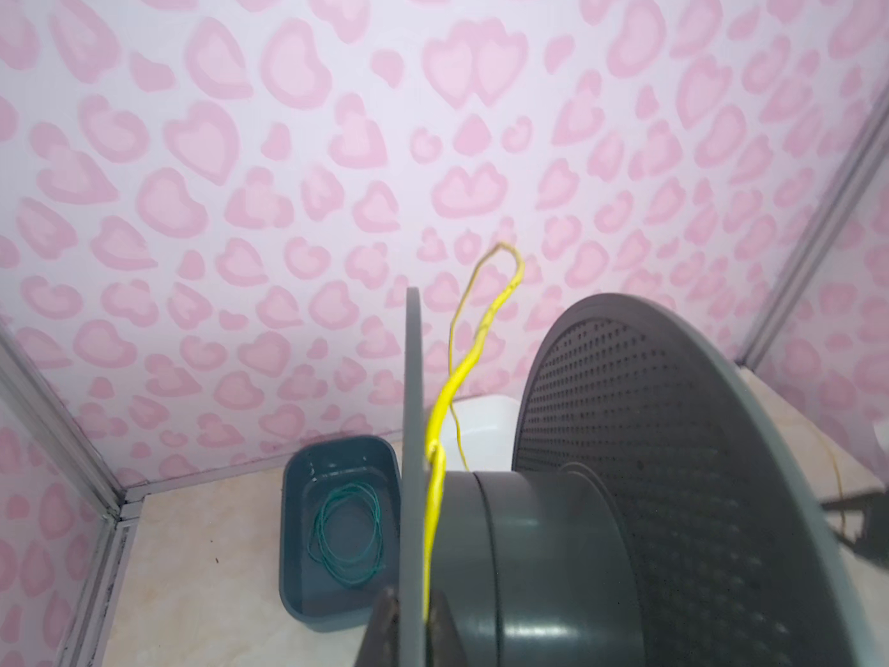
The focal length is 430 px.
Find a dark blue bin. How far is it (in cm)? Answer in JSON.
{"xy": [332, 463], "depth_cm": 67.1}
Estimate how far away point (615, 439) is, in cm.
12.0
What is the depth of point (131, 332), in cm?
56.0
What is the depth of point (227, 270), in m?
0.542
